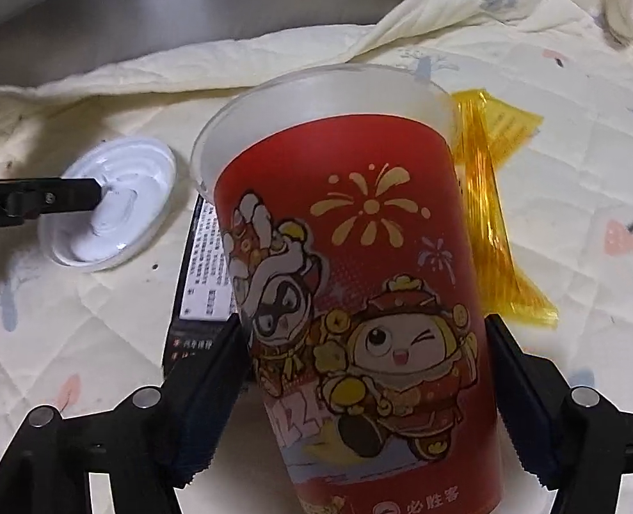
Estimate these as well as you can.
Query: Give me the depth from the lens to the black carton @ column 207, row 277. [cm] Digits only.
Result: 16.0
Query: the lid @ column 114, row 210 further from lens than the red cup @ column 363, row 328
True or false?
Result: true
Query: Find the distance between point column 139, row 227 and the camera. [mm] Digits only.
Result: 198
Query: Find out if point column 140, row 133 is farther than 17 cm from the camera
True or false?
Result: true
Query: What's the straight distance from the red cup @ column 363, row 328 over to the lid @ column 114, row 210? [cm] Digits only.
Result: 18.7
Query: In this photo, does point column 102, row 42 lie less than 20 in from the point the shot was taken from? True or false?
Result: true
